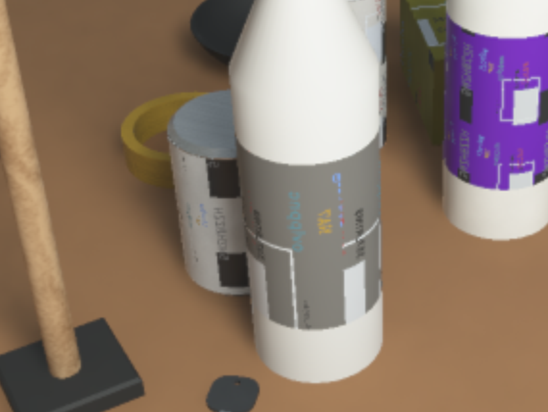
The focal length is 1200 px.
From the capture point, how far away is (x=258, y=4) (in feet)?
1.906

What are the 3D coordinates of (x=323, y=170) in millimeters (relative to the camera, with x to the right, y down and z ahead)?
(25, -18, 602)

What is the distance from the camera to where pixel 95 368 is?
0.688 metres

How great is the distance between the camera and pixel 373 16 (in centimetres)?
80.3

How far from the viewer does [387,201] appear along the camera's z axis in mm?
824

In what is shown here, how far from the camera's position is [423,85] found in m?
0.881

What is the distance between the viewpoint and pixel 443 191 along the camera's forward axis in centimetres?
80.5

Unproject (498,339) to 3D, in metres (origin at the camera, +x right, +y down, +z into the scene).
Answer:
(0.133, 0.079, 0.704)

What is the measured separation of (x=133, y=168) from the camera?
864mm

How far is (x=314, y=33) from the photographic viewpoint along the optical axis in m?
0.571

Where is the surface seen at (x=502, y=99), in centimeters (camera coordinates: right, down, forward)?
(13.9, -6.5, 71.8)

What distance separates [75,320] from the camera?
2.447 ft
